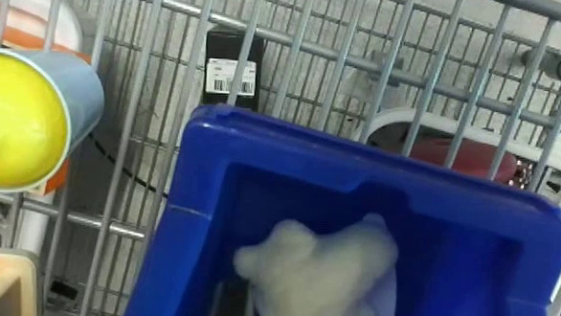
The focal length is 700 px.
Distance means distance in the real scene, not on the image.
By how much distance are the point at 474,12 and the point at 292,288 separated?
0.81 meters

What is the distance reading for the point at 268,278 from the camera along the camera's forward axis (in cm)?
29.6

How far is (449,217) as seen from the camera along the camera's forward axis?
24.7cm

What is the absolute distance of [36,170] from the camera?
24.3cm

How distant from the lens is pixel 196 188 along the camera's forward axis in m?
0.24

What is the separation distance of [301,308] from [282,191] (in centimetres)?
5.0

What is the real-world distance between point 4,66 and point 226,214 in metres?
0.09

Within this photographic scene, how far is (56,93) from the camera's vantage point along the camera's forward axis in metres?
0.24

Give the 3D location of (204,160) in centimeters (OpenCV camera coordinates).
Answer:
(-2.6, 0.1, 24.1)

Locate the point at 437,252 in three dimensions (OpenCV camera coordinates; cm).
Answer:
(6.5, 3.9, 28.6)

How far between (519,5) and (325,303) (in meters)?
0.15

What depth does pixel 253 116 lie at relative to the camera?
25.9 centimetres

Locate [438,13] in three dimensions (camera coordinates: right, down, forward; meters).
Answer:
(0.212, -0.191, 0.949)

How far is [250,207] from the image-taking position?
29.9cm

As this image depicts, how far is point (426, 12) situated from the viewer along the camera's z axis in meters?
0.95

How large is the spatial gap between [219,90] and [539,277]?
581 mm

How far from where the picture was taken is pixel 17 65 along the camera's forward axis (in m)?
0.24
